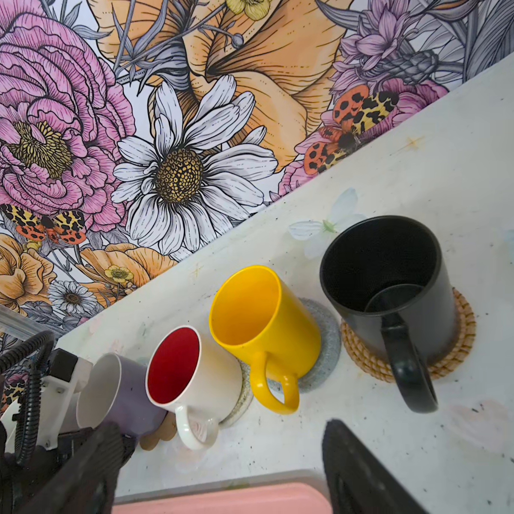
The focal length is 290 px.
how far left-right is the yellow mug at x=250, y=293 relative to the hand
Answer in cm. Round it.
4 cm to the right

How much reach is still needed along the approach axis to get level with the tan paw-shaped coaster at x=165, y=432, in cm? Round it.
19 cm

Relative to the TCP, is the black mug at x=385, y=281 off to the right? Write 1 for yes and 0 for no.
1

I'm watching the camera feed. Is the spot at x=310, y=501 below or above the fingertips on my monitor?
below

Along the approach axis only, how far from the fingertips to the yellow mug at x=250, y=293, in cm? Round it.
21 cm

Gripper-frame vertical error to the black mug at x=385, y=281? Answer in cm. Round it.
4 cm down

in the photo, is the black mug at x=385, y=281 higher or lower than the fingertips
higher

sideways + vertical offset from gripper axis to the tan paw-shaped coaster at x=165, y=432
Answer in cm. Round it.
7 cm to the left; 26 cm down

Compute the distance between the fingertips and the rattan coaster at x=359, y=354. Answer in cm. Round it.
23 cm

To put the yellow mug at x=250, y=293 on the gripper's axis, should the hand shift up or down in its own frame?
down

